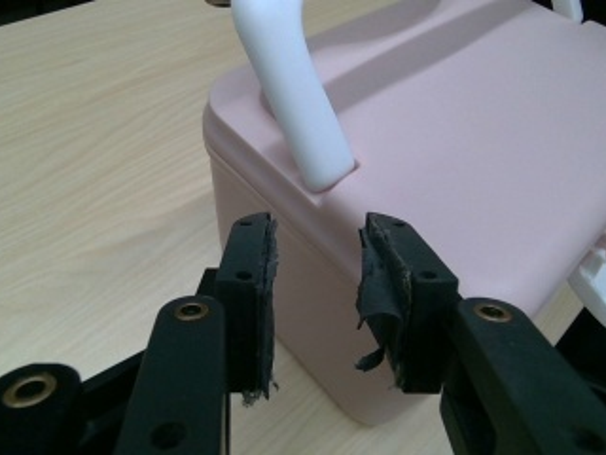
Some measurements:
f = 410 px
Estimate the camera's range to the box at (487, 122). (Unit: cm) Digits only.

17.1

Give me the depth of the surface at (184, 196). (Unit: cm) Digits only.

32.3

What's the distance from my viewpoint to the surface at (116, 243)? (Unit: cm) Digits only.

29.1

